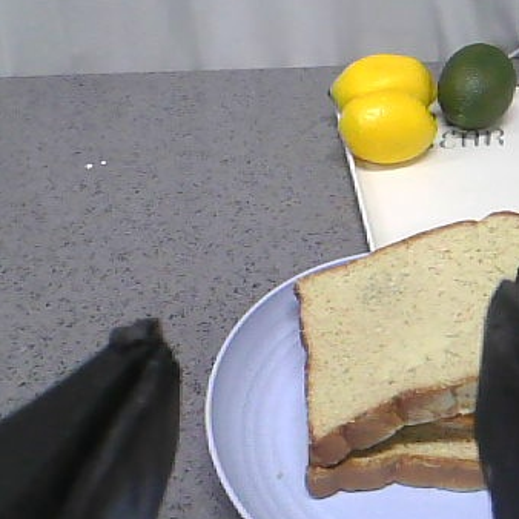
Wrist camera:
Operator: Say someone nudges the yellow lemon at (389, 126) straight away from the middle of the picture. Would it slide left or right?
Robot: right
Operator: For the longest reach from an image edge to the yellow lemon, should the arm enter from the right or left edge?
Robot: left
